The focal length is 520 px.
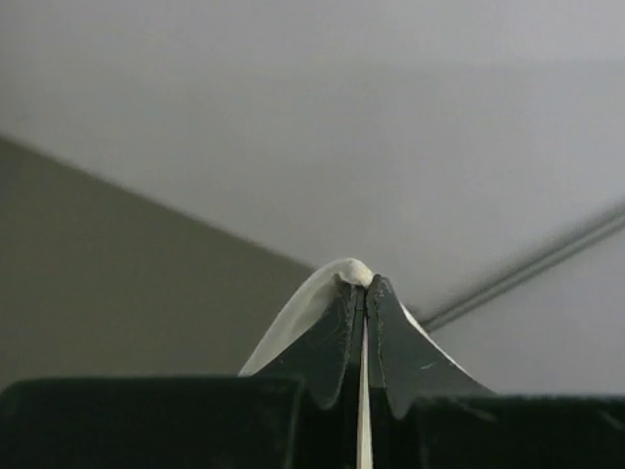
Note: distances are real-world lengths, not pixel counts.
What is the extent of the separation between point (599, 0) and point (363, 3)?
28.6 centimetres

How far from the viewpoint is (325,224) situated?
0.871 metres

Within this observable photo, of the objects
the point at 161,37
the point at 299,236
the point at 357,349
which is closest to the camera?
the point at 357,349

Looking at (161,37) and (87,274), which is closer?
(161,37)

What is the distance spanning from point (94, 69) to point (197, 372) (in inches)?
15.41

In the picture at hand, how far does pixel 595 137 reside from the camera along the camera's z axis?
29.77 inches

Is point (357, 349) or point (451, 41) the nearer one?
point (357, 349)

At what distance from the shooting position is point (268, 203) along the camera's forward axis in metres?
0.821

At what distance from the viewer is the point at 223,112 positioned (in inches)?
26.66

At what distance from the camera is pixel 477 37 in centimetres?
60.8

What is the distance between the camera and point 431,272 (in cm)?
101.8

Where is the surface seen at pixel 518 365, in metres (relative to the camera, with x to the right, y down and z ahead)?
(0.395, 0.252, 0.957)

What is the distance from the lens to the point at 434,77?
0.651m

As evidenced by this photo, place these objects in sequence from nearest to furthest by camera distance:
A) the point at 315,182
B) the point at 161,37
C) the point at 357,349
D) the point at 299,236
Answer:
the point at 357,349 < the point at 161,37 < the point at 315,182 < the point at 299,236

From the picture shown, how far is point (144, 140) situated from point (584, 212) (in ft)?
2.491

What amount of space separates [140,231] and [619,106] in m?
0.713

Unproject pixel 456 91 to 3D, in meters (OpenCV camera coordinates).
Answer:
(0.193, -0.192, 0.671)

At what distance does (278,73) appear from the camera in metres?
0.634

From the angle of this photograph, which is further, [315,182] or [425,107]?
[315,182]

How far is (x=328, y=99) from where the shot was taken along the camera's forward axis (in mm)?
669

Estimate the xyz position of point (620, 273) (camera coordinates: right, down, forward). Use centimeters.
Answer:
(55.5, 7.1, 87.8)

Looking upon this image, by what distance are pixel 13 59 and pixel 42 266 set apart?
0.235 metres

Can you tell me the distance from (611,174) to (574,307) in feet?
0.842
